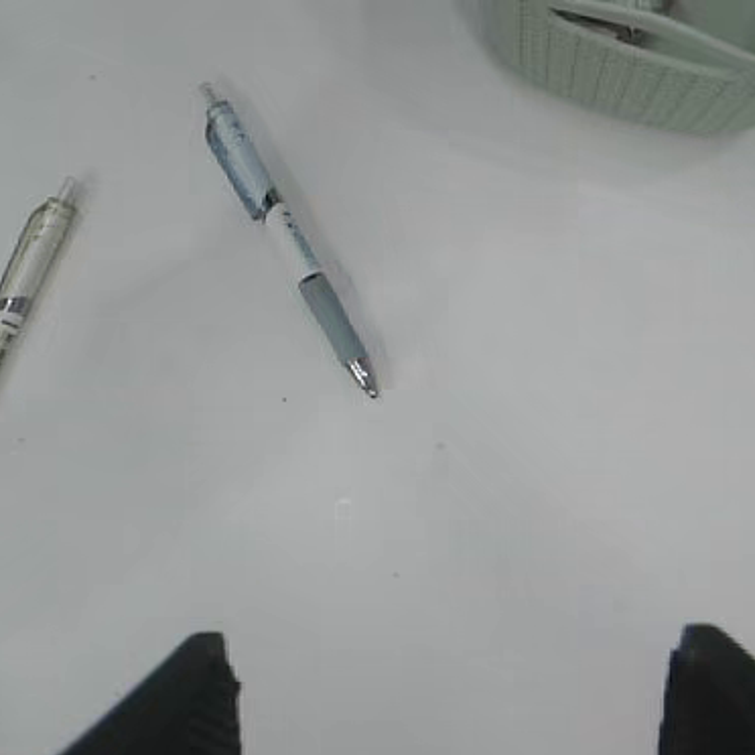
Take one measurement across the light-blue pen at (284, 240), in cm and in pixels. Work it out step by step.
Real size ≈ 15.0 cm
Endpoints: (203, 94), (372, 397)
Size in pixels = sqrt((372 - 203)^2 + (397 - 94)^2) = 347 px
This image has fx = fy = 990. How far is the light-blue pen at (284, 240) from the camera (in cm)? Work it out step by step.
Depth = focal length * real size / size in pixels = 990 * 15.0 / 347 = 42.8 cm
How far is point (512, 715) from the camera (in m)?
0.398
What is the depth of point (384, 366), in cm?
41.3
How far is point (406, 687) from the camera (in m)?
0.399
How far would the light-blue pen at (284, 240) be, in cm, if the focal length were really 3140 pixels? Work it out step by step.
Depth = focal length * real size / size in pixels = 3140 * 15.0 / 347 = 135.7 cm
